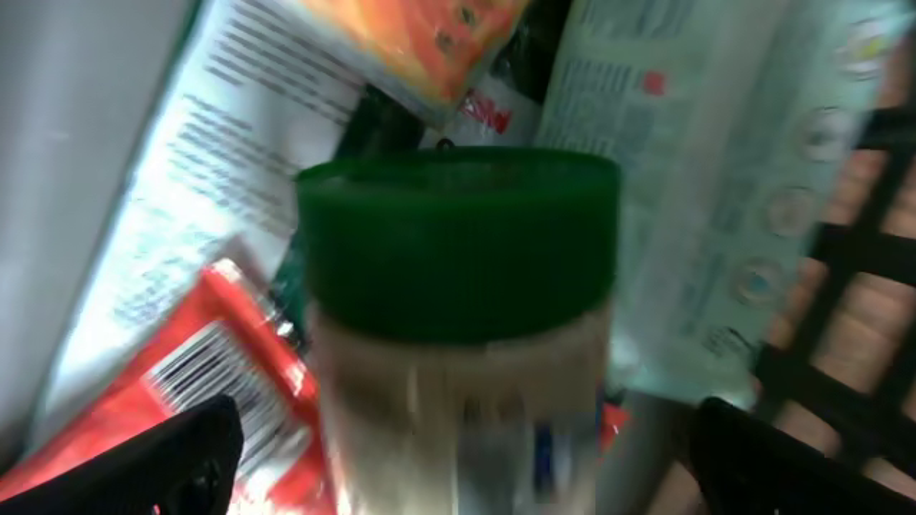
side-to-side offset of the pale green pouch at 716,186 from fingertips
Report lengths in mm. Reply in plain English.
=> The off-center distance of the pale green pouch at 716,186 from the gripper centerline is 66 millimeters right.
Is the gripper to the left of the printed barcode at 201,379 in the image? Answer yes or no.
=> No.
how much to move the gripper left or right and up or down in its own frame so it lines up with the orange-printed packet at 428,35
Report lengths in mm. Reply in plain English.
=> The alignment correction needed for the orange-printed packet at 428,35 in gripper coordinates is 7 millimeters left and 71 millimeters up.
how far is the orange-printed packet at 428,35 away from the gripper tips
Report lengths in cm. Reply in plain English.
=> The Euclidean distance from the gripper fingertips to the orange-printed packet at 428,35 is 8.5 centimeters.
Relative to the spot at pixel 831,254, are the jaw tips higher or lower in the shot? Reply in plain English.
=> In the shot, the jaw tips appear lower than the spot at pixel 831,254.
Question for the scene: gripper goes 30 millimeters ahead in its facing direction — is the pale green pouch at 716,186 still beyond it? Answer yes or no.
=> Yes.
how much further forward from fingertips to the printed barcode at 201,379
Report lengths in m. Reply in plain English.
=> Ignoring sideways offset, the printed barcode at 201,379 is ahead of the fingertips along the gripper's pointing direction by 0.024 meters.
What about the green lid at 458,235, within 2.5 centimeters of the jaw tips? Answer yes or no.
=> No.
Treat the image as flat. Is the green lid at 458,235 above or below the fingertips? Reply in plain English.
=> In the image, the green lid at 458,235 is above the fingertips.
